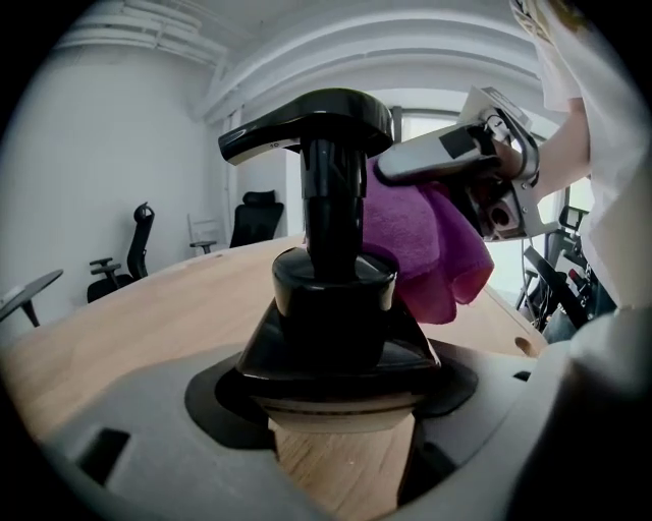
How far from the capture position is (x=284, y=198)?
1338mm

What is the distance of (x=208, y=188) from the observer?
4.648 feet

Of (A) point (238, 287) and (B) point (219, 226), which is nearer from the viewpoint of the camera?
(A) point (238, 287)

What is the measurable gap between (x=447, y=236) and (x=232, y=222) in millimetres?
1884

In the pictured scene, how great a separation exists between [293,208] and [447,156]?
58.27 inches

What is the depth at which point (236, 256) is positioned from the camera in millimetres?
387

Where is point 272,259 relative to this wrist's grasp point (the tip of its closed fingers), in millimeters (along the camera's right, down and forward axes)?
(-156, -57, 260)

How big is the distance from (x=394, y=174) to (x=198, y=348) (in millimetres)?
234

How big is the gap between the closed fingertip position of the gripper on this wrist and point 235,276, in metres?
0.259

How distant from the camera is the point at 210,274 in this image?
28.0cm

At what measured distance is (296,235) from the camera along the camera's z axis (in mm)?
678

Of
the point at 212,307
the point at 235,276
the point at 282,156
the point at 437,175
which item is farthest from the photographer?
the point at 282,156

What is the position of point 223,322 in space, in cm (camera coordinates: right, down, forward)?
(-13.2, 7.4, 15.8)

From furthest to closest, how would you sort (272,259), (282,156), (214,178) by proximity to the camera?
(214,178) > (282,156) > (272,259)

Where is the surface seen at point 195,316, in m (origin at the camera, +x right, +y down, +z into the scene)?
(-0.180, 0.073, 0.157)

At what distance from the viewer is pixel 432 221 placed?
3.51 inches

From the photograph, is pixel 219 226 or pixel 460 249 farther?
pixel 219 226

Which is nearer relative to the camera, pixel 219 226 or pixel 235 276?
pixel 235 276

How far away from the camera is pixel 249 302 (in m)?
0.200

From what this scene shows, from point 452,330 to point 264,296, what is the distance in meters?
0.268

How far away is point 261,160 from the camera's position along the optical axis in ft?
4.343

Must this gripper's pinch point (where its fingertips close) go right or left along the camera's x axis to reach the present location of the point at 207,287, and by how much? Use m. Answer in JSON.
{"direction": "left", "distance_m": 0.229}

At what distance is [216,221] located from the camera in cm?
158.9

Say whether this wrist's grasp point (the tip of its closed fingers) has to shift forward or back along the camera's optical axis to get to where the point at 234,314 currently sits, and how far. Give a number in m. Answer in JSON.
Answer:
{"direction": "forward", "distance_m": 0.063}

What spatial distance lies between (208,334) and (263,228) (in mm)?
1284

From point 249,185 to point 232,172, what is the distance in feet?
0.765

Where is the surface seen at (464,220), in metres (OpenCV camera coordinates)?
(0.103, -0.032, 0.097)
